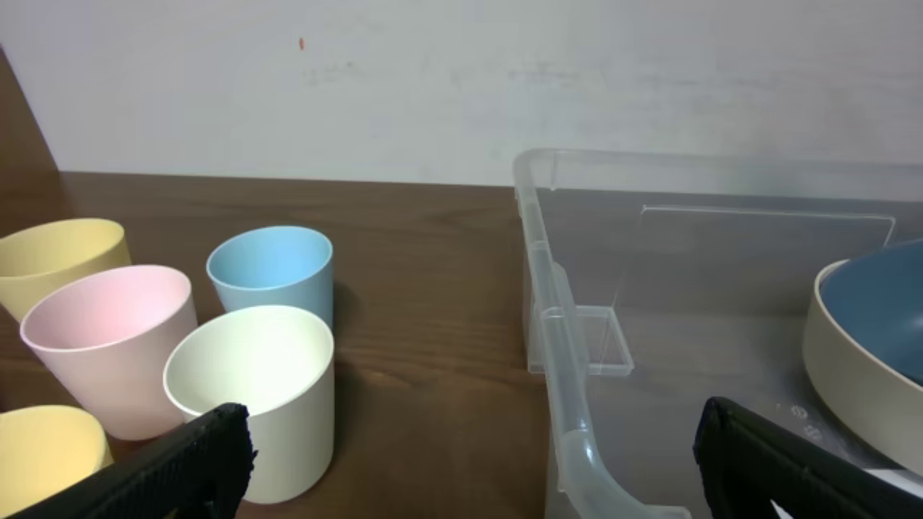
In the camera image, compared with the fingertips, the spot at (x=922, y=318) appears higher.
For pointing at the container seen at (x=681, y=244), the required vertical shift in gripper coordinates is down.
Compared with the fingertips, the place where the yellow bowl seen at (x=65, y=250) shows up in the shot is higher.
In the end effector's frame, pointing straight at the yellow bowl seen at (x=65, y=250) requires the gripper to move down.
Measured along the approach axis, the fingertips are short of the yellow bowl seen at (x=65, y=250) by 0.225 m.
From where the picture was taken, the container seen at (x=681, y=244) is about 0.353 m away.
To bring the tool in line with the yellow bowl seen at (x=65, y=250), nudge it left.
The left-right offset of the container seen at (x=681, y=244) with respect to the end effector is 0.164 m to the right.
